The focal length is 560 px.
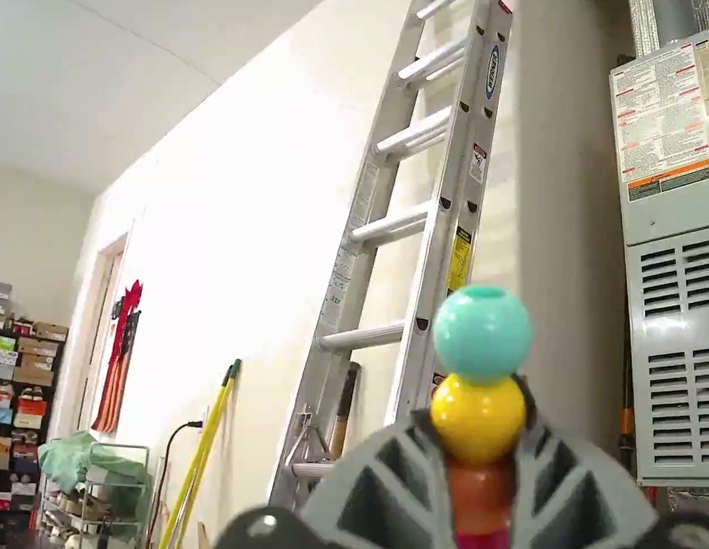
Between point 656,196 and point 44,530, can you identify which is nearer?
point 656,196

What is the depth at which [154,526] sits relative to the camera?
2.465 metres

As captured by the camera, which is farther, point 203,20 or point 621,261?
point 203,20

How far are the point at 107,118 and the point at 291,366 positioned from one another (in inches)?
112.44

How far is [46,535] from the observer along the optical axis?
2.917 metres

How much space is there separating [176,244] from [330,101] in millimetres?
1389

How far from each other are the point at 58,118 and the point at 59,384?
6.650ft

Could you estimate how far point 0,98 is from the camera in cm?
391.1

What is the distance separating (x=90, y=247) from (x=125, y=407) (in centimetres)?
217.6

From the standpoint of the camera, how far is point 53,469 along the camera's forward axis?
114.23 inches

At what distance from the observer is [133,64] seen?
3.425m

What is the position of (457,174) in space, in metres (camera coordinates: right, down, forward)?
(0.238, -0.244, 1.323)

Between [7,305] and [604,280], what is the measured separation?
4.712m

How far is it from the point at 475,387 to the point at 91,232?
5.509 m

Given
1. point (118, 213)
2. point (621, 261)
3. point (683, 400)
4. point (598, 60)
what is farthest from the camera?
point (118, 213)

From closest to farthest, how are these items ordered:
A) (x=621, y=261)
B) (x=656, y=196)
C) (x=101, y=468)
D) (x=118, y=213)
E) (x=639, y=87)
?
(x=656, y=196)
(x=639, y=87)
(x=621, y=261)
(x=101, y=468)
(x=118, y=213)

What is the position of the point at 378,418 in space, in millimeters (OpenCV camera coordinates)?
(57, 407, 1592)

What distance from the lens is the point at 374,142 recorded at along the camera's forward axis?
169.2cm

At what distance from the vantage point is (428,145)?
1.585 m

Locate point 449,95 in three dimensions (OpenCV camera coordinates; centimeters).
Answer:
(28.2, -56.6, 171.1)

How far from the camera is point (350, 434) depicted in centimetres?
166.3

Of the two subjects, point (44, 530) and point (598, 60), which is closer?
point (598, 60)

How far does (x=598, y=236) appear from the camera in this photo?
1.703 m
